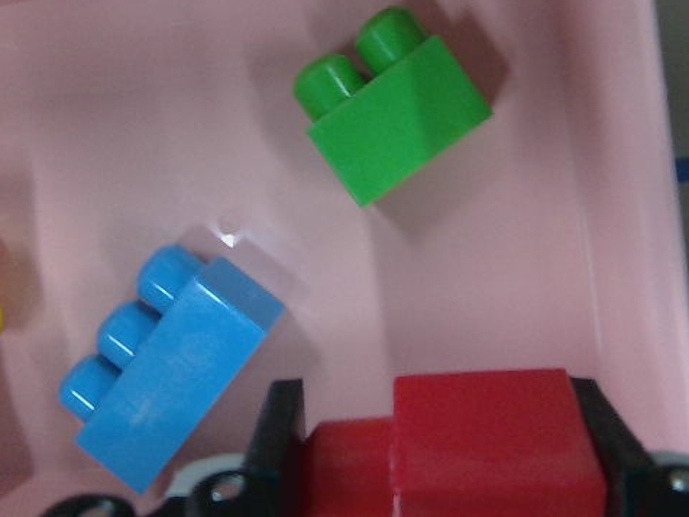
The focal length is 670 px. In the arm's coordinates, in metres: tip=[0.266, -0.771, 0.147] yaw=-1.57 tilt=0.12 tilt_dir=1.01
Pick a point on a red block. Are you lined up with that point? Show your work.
Red block: at (479, 439)
Spot straight below the gripper: (431, 411)
Gap right in the picture ≈ 0.011 m
Gap up in the picture ≈ 0.009 m (as if seen from straight overhead; perspective puts the point's pixel below the landing spot)
Picture right, in the arm's axes = (cos(yaw), sin(yaw)) = (cos(-1.57), sin(-1.57)) = (0.001, -1.000)
Picture up, in the arm's axes = (-sin(yaw), cos(yaw)) = (1.000, 0.001)
Move = gap right × picture right + gap up × picture up = 0.011 × (0.001, -1.000) + 0.009 × (1.000, 0.001) = (0.009, -0.011) m
New position = tip + move = (0.266, -0.771) + (0.009, -0.011) = (0.275, -0.782) m
Distance to move = √(0.009² + (-0.011)²) = 0.014 m
Lined up (within 0.02 m)? 0.014 < 0.02, so yes
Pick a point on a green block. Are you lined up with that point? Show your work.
Green block: at (395, 119)
Spot straight below the gripper: (431, 411)
Gap right in the picture ≈ -0.015 m
Gap up in the picture ≈ 0.073 m
Picture right, in the arm's axes = (cos(yaw), sin(yaw)) = (cos(-1.57), sin(-1.57)) = (0.001, -1.000)
Picture up, in the arm's axes = (-sin(yaw), cos(yaw)) = (1.000, 0.001)
Move = gap right × picture right + gap up × picture up = -0.015 × (0.001, -1.000) + 0.073 × (1.000, 0.001) = (0.073, 0.015) m
New position = tip + move = (0.266, -0.771) + (0.073, 0.015) = (0.339, -0.756) m
Distance to move = √(0.073² + 0.015²) = 0.075 m
Lined up (within 0.02 m)? 0.075 ≥ 0.02, so no
